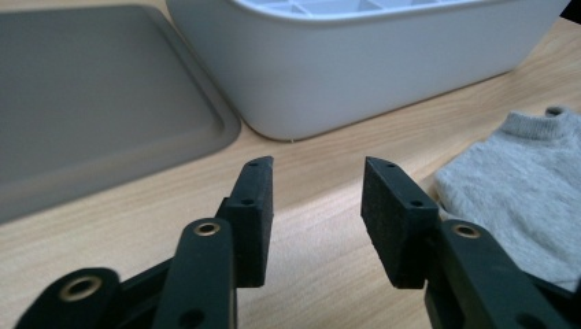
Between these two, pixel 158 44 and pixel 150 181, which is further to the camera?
pixel 158 44

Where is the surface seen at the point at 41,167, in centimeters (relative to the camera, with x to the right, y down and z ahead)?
(-13.1, 0.2, 15.5)

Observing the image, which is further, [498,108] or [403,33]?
[498,108]

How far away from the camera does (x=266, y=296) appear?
0.405 ft

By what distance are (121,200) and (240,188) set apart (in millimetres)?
97

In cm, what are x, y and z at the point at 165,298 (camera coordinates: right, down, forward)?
(-2.1, 2.2, 5.0)

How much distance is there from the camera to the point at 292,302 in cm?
12.3

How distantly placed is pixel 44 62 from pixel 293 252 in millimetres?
227

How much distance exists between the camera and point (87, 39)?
0.241 metres

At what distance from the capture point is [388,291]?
13.0cm

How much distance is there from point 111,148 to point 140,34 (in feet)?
0.455

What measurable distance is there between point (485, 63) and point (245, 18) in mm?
214

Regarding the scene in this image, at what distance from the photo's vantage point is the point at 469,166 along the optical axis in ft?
0.582

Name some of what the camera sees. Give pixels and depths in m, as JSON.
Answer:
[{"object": "sock", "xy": [520, 178], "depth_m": 0.171}]

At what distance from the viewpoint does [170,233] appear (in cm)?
13.8

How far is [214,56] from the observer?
191 millimetres

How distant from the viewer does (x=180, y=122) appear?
0.614ft
